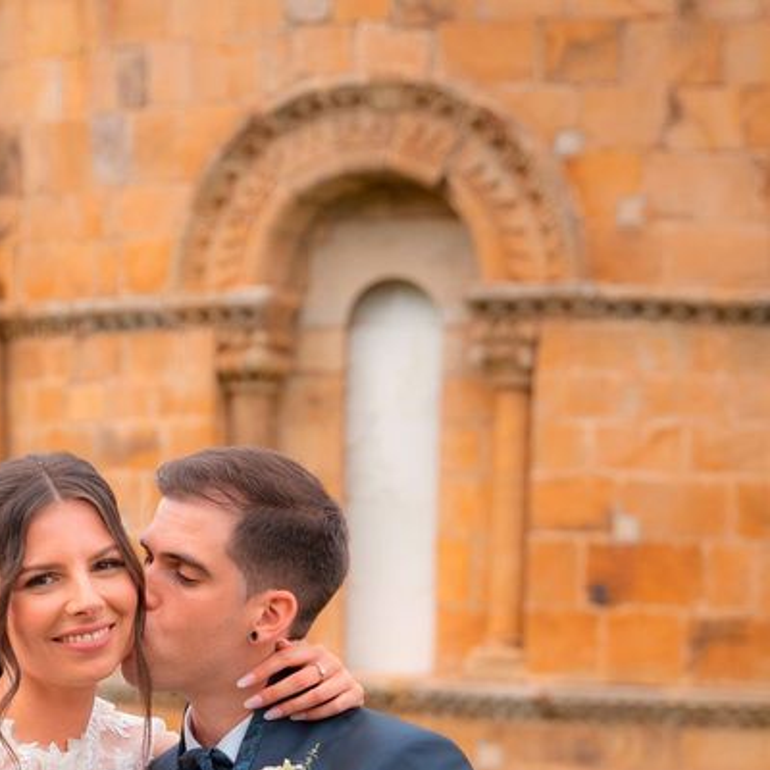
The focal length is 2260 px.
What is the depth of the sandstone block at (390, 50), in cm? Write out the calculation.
Edge pixels: (354, 47), (434, 52)
True span ≈ 38.9 cm
Span in the image = √((434 − 354)² + (52 − 47)²) = 80 px
Depth = focal length × true span ÷ span in the image = 2260 × 38.9 ÷ 80 = 1098.9 cm
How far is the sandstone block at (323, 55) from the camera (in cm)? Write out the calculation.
Edge pixels: (290, 49), (350, 49)
True span ≈ 29.7 cm
Span in the image = 350 − 290 = 60 px
Depth = focal length × true span ÷ span in the image = 2260 × 29.7 ÷ 60 = 1118.7 cm
